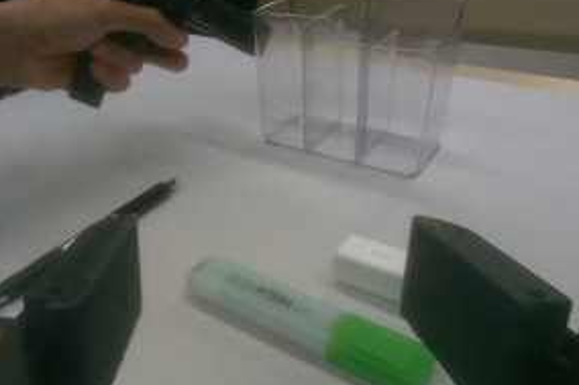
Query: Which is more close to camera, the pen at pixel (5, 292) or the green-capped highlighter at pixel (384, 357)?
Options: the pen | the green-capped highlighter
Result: the green-capped highlighter
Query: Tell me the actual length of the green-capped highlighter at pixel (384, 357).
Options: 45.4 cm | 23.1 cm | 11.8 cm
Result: 11.8 cm
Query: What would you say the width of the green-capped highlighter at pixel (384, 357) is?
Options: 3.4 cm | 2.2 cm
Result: 2.2 cm
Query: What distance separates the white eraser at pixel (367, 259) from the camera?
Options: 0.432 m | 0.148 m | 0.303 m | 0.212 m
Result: 0.212 m
